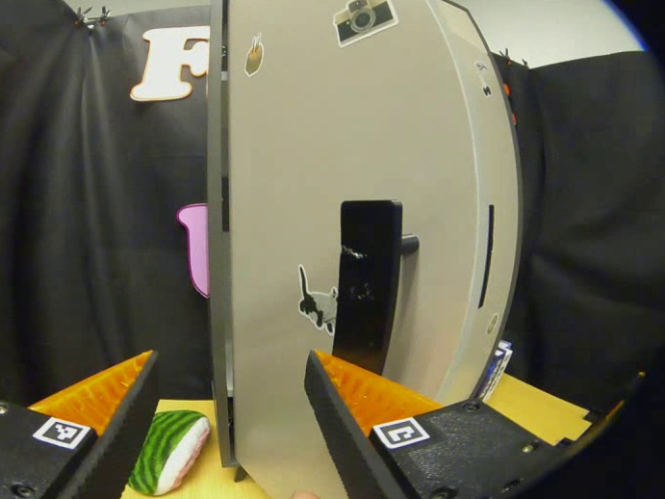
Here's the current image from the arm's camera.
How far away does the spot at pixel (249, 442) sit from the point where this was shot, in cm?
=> 31.7
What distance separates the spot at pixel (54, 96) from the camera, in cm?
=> 42.7
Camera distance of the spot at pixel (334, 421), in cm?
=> 10.1
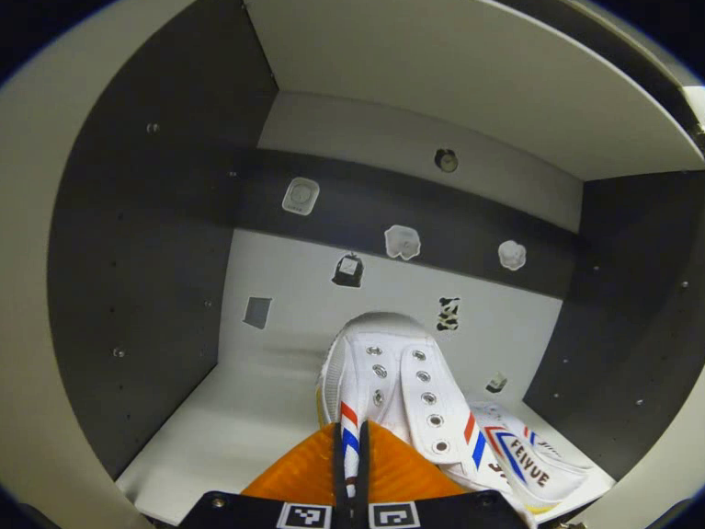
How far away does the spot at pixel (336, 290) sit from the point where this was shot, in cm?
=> 34.0
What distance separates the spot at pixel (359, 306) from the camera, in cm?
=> 34.2
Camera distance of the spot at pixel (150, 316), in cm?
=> 17.7
